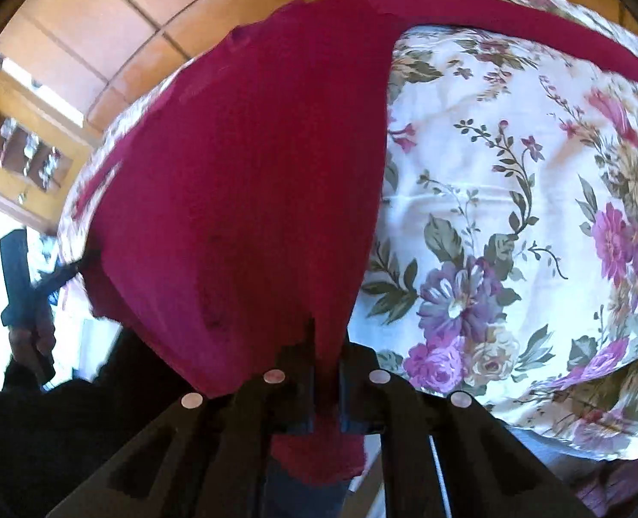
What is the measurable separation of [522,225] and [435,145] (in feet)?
0.217

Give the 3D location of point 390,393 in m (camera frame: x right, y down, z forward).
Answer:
(0.021, 0.039, 0.068)

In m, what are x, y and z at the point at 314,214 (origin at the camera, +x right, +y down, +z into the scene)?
(-0.003, -0.023, 0.137)

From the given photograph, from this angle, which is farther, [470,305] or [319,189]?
[319,189]

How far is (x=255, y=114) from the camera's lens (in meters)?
0.185

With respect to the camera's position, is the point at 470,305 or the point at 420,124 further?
the point at 420,124

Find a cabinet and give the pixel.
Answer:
(25, 146)

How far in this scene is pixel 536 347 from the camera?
8.7cm

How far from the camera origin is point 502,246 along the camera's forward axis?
0.336ft

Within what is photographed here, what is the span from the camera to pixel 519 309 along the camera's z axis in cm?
9.6

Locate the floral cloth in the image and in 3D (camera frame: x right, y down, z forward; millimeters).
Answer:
(515, 215), at (96, -22, 102)

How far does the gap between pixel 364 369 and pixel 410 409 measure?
25 mm

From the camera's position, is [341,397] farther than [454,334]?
No

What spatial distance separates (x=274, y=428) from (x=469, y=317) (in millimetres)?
96

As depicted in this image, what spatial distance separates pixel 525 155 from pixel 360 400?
0.483 ft

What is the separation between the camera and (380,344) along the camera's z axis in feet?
0.418

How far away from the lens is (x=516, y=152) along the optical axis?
10.8 cm

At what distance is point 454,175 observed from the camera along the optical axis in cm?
12.1

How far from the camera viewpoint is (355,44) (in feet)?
0.553
